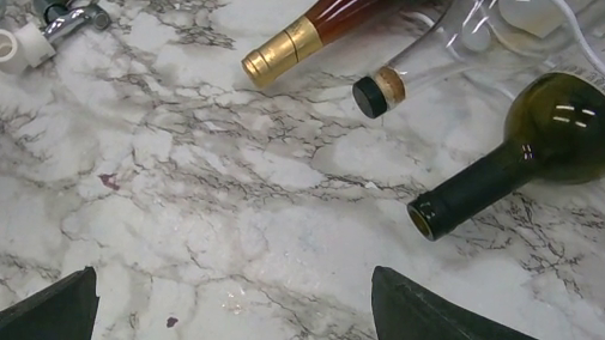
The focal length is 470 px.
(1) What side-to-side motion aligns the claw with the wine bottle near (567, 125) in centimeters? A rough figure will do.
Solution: right 19 centimeters
